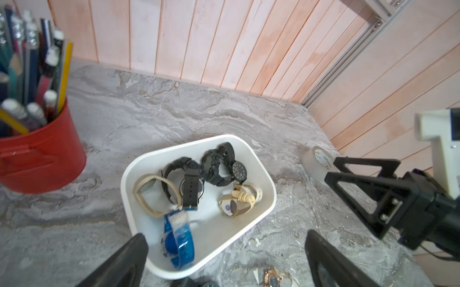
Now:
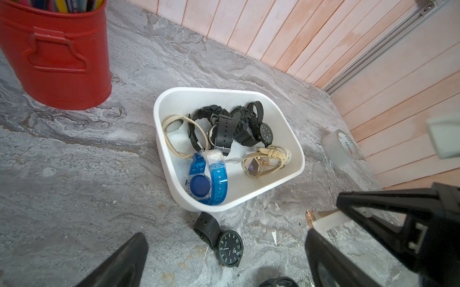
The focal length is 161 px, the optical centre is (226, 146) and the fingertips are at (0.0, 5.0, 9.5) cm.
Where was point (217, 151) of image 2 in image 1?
[183, 213]
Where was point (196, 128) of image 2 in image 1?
[167, 184]
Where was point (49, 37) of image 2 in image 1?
[15, 154]
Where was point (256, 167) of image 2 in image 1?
[233, 207]
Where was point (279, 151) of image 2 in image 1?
[248, 194]
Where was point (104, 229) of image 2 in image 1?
out of view
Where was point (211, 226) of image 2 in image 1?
[186, 285]
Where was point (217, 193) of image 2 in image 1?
[184, 257]
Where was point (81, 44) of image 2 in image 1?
[46, 146]
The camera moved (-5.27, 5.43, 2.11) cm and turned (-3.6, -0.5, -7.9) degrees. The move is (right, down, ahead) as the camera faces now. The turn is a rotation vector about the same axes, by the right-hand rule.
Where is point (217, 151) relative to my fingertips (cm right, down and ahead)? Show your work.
Same point in image 1: (183, 213)
Lens distortion: small, but non-square pixels can throw off triangulation
Depth ≈ 18.8 cm
Right of the camera = (x - centre x) * depth / focal length = (217 - 226) * 18.8 / 161 = -1.1 cm
Down from the camera = (y - centre y) * depth / focal length = (151 - 146) * 18.8 / 161 = 0.6 cm
Offset = (right, down, depth) - fingertips = (-1.1, 0.6, 18.8) - (0.0, 5.0, 9.5) = (-1.1, -4.4, 9.3) cm
Is that point where the fingertips would close? no
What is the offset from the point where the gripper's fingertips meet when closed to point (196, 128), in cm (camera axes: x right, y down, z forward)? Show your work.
Same point in image 1: (167, 184)
Lens distortion: small, but non-square pixels can throw off triangulation
Depth ≈ 27.5 cm
Right of the camera = (x - centre x) * depth / focal length = (196 - 226) * 27.5 / 161 = -5.1 cm
Down from the camera = (y - centre y) * depth / focal length = (128 - 146) * 27.5 / 161 = -3.1 cm
Offset = (right, down, depth) - fingertips = (-5.1, -3.1, 27.5) - (0.0, 5.0, 9.5) = (-5.1, -8.1, 18.0) cm
Is that point where the fingertips would close? no
